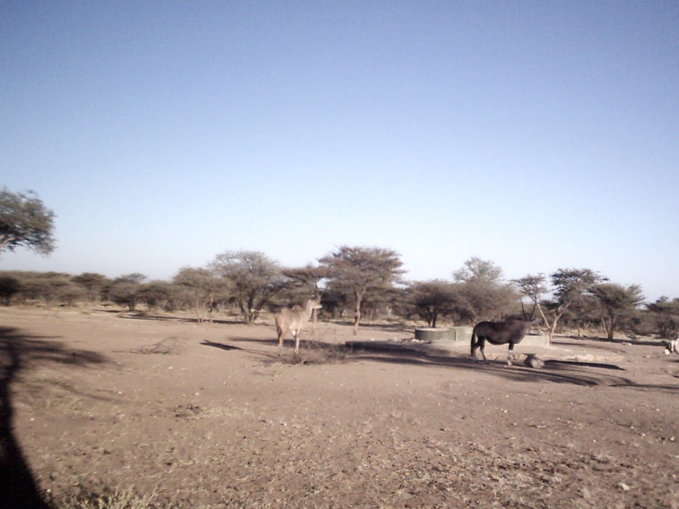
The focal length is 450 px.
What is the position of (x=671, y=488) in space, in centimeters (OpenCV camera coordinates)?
(312, 221, 413)

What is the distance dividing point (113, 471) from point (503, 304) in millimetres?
33477

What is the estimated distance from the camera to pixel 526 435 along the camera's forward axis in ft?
19.8

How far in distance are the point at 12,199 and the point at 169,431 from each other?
28.7m

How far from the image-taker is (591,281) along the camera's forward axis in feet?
107

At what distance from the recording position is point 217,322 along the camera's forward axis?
35.0 m

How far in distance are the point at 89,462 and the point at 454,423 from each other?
4.80m

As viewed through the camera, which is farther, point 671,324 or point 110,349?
point 671,324

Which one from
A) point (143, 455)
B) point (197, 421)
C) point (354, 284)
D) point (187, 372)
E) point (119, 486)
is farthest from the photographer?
point (354, 284)

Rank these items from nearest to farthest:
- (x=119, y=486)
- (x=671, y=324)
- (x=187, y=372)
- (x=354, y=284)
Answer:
(x=119, y=486), (x=187, y=372), (x=354, y=284), (x=671, y=324)

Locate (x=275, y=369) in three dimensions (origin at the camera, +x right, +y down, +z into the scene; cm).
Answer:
(-171, 308, 1177)

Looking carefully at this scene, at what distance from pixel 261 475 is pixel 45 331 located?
1680 cm

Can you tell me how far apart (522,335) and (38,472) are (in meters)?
15.1

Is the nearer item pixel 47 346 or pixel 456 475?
pixel 456 475

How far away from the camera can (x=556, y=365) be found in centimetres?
1551

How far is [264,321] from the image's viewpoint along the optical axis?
40.0m

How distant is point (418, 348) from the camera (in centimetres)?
2019

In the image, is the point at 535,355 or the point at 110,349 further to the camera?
the point at 535,355

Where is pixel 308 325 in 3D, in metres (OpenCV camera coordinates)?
(-2.45, 5.60, 34.86)

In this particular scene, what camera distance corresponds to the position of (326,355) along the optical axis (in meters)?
14.0

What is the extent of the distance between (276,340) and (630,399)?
14.8 m

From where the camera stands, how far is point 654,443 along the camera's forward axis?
5.73 meters

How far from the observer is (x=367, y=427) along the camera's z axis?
244 inches
